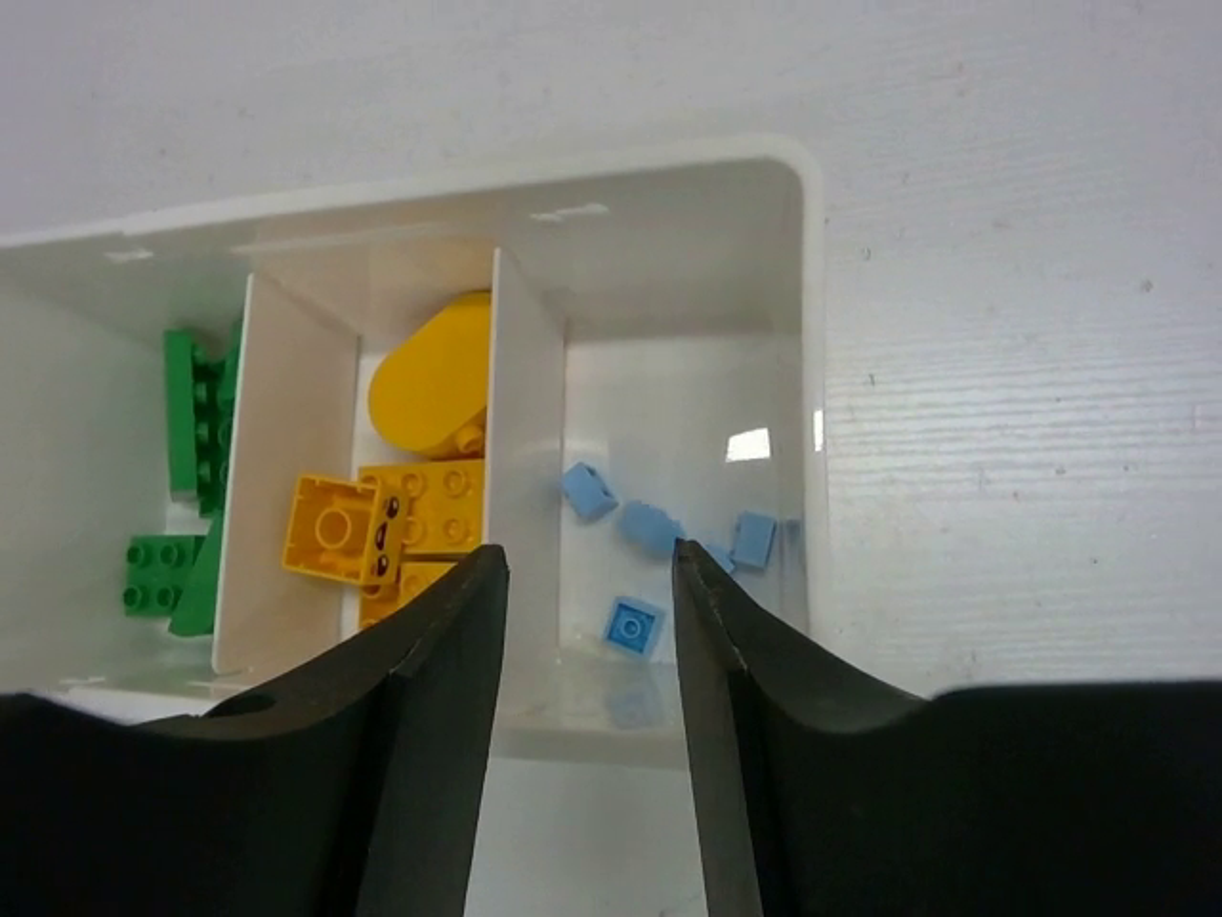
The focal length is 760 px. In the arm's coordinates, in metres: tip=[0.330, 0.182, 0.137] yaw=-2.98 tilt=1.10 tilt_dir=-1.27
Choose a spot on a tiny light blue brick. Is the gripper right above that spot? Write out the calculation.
Tiny light blue brick: at (634, 625)
Where the gripper would land: (690, 586)
Error right in the picture ≈ -0.017 m
Error up in the picture ≈ -0.013 m
Picture right, in the arm's axes = (cos(yaw), sin(yaw)) = (cos(-2.98), sin(-2.98)) = (-0.987, -0.161)
Picture up, in the arm's axes = (-sin(yaw), cos(yaw)) = (0.161, -0.987)
Move = error right × picture right + error up × picture up = -0.017 × (-0.987, -0.161) + (-0.013) × (0.161, -0.987) = (0.015, 0.016) m
Goal = tip + move = (0.330, 0.182) + (0.015, 0.016) = (0.345, 0.198) m
Distance to move = √(0.015² + 0.016²) = 0.022 m
Lined up (within 0.02 m)? 0.022 ≥ 0.02, so no
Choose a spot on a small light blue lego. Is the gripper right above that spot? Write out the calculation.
Small light blue lego: at (583, 486)
Where the gripper would land: (690, 586)
Error right in the picture ≈ -0.031 m
Error up in the picture ≈ 0.032 m
Picture right, in the arm's axes = (cos(yaw), sin(yaw)) = (cos(-2.98), sin(-2.98)) = (-0.987, -0.161)
Picture up, in the arm's axes = (-sin(yaw), cos(yaw)) = (0.161, -0.987)
Move = error right × picture right + error up × picture up = -0.031 × (-0.987, -0.161) + 0.032 × (0.161, -0.987) = (0.036, -0.027) m
Goal = tip + move = (0.330, 0.182) + (0.036, -0.027) = (0.366, 0.155) m
Distance to move = √(0.036² + (-0.027)²) = 0.045 m
Lined up (within 0.02 m)? 0.045 ≥ 0.02, so no
